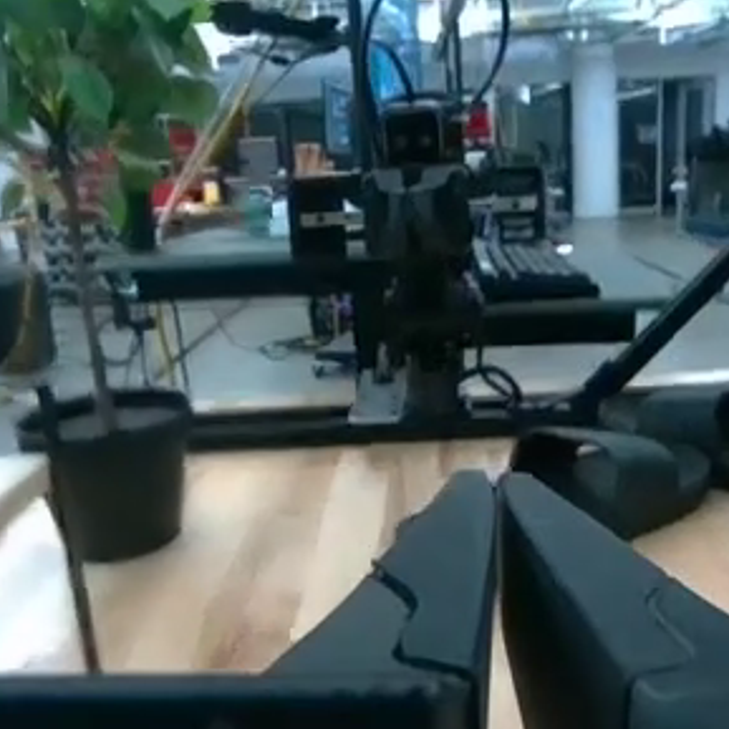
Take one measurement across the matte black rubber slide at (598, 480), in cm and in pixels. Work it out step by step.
Actual span ≈ 13.4 cm
Edges: (511, 459), (699, 504)
Apparent span = √((699 − 511)² + (504 − 459)²) = 193 px
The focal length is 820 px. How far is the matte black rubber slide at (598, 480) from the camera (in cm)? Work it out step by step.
Depth = focal length × actual span / apparent span = 820 × 13.4 / 193 = 56.9 cm
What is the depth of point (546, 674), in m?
0.079
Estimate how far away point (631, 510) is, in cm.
53.5
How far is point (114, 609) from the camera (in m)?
0.510
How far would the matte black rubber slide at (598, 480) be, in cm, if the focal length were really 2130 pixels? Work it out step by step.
Depth = focal length × actual span / apparent span = 2130 × 13.4 / 193 = 147.9 cm
